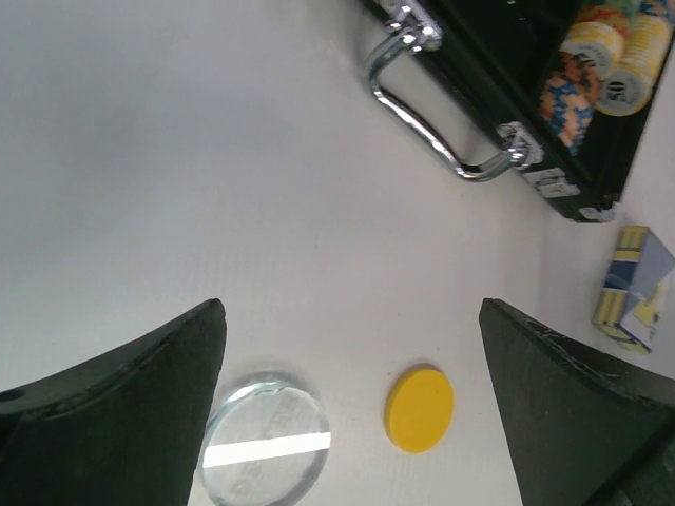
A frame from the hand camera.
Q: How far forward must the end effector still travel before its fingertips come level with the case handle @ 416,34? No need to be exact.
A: The case handle @ 416,34: 5 in.
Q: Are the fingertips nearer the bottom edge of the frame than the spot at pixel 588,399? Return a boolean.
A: False.
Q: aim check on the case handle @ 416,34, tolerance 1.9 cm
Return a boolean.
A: false
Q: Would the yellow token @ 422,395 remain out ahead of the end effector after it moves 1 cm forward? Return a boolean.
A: true
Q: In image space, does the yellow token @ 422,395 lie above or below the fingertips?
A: The yellow token @ 422,395 appears below the fingertips in the picture.
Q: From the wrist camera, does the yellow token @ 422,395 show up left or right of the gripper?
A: Easy: right.
